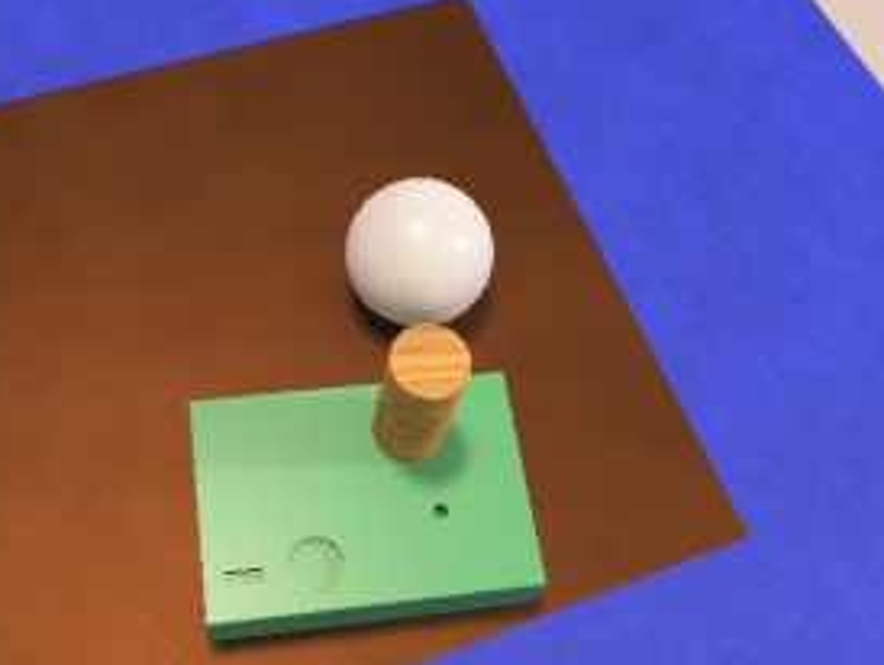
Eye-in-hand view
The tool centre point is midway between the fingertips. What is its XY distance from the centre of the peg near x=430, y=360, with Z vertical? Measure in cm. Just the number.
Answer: 14.2
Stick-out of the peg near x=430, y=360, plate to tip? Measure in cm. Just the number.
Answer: 6.0
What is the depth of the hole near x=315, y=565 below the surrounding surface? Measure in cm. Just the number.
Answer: 0.3
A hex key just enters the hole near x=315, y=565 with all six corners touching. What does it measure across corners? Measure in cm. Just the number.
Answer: 1.9
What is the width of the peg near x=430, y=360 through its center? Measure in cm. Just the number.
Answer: 2.6
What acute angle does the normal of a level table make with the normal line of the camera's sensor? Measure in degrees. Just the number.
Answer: 27
